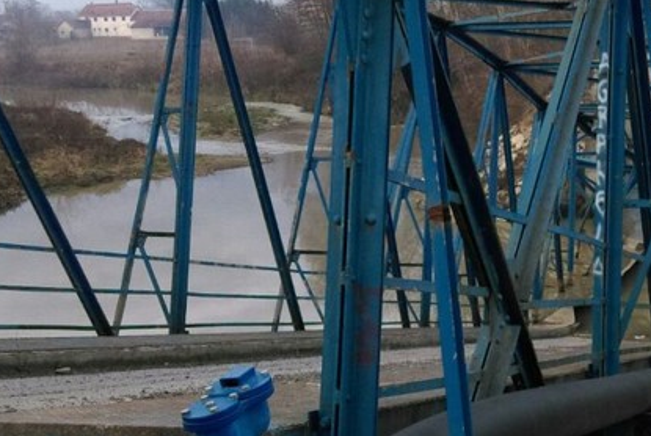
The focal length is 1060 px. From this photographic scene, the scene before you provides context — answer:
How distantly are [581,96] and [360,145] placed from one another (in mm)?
1661

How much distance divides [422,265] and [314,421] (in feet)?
23.5

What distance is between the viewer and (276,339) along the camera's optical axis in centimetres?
783

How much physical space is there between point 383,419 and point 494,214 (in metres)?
0.92

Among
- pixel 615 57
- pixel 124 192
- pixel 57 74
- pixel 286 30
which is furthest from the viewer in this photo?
pixel 57 74

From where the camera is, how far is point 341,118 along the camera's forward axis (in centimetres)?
303

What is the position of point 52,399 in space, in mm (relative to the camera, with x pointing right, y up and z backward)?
(-1234, -825, -4916)

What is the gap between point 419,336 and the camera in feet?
29.7

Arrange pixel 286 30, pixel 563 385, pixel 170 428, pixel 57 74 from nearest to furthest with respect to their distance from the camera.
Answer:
pixel 170 428 → pixel 563 385 → pixel 286 30 → pixel 57 74

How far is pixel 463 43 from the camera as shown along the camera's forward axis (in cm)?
1076

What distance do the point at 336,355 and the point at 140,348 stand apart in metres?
3.96

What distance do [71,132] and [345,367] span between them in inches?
1462

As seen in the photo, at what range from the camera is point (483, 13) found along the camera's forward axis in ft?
101

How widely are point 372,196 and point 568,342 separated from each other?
291 inches

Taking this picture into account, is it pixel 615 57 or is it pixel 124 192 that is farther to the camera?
pixel 124 192

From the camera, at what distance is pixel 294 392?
407cm

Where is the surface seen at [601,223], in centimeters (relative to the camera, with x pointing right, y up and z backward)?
(136, -3, -512)

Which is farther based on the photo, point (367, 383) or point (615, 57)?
point (615, 57)

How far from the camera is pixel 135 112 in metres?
57.9

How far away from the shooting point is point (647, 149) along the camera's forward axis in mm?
5438

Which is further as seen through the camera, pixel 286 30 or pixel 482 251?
pixel 286 30

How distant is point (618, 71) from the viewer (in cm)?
494

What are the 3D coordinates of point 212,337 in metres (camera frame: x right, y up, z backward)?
(-0.78, -0.84, -7.46)
